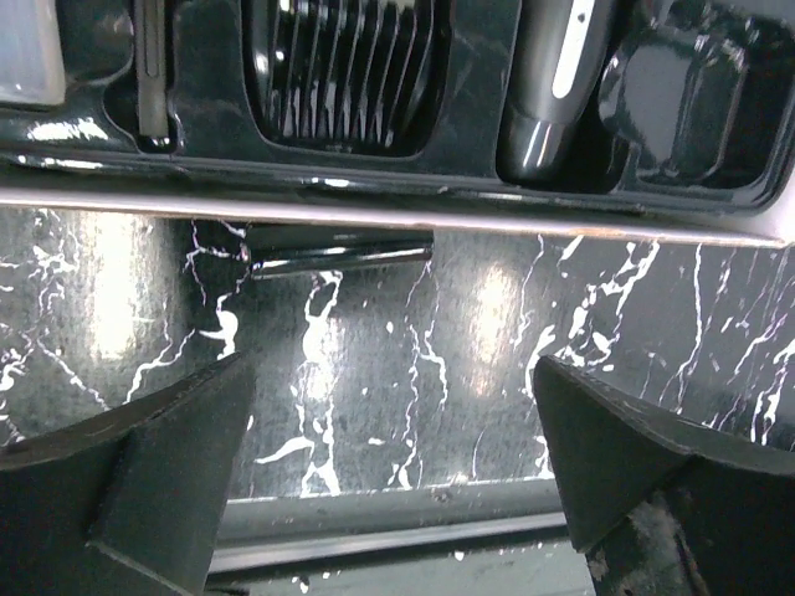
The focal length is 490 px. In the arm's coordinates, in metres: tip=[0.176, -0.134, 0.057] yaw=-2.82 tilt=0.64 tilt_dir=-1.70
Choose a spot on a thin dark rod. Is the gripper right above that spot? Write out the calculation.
Thin dark rod: at (336, 258)
Spot straight below the gripper: (355, 315)
Error right in the picture ≈ -0.009 m
Error up in the picture ≈ 0.025 m
Picture right, in the arm's axes = (cos(yaw), sin(yaw)) = (cos(-2.82), sin(-2.82)) = (-0.949, -0.316)
Picture up, in the arm's axes = (-sin(yaw), cos(yaw)) = (0.316, -0.949)
Move = error right · picture right + error up · picture up = -0.009 · (-0.949, -0.316) + 0.025 · (0.316, -0.949) = (0.016, -0.021) m
Goal = tip + move = (0.176, -0.134) + (0.016, -0.021) = (0.192, -0.155) m
Length of the move = √(0.016² + (-0.021)²) = 0.026 m
Lined up (within 0.02 m)? 0.026 ≥ 0.02, so no
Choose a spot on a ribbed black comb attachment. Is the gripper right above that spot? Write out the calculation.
Ribbed black comb attachment: at (342, 75)
Spot straight below the gripper: (355, 315)
Error right in the picture ≈ -0.014 m
Error up in the picture ≈ 0.081 m
Picture right, in the arm's axes = (cos(yaw), sin(yaw)) = (cos(-2.82), sin(-2.82)) = (-0.949, -0.316)
Picture up, in the arm's axes = (-sin(yaw), cos(yaw)) = (0.316, -0.949)
Move = error right · picture right + error up · picture up = -0.014 · (-0.949, -0.316) + 0.081 · (0.316, -0.949) = (0.039, -0.072) m
Goal = tip + move = (0.176, -0.134) + (0.039, -0.072) = (0.215, -0.206) m
Length of the move = √(0.039² + (-0.072)²) = 0.082 m
Lined up (within 0.02 m)? 0.082 ≥ 0.02, so no
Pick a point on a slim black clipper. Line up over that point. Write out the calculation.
Slim black clipper: at (552, 87)
Spot straight below the gripper: (355, 315)
Error right in the picture ≈ 0.049 m
Error up in the picture ≈ 0.082 m
Picture right, in the arm's axes = (cos(yaw), sin(yaw)) = (cos(-2.82), sin(-2.82)) = (-0.949, -0.316)
Picture up, in the arm's axes = (-sin(yaw), cos(yaw)) = (0.316, -0.949)
Move = error right · picture right + error up · picture up = 0.049 · (-0.949, -0.316) + 0.082 · (0.316, -0.949) = (-0.021, -0.093) m
Goal = tip + move = (0.176, -0.134) + (-0.021, -0.093) = (0.155, -0.227) m
Length of the move = √((-0.021)² + (-0.093)²) = 0.095 m
Lined up to begin with (within 0.02 m)? 0.095 ≥ 0.02, so no
